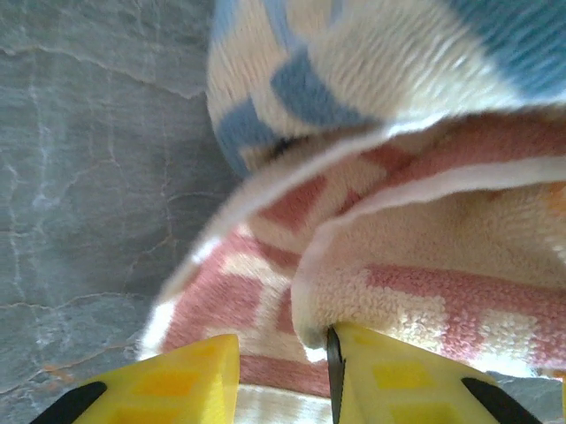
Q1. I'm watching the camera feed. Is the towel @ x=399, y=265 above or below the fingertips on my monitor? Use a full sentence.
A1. The towel @ x=399, y=265 appears above the fingertips in the picture.

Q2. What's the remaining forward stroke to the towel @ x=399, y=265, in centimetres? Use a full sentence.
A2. The along-axis distance from the fingertips to the towel @ x=399, y=265 works out to 1.7 centimetres.

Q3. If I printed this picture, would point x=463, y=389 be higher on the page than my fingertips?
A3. No.

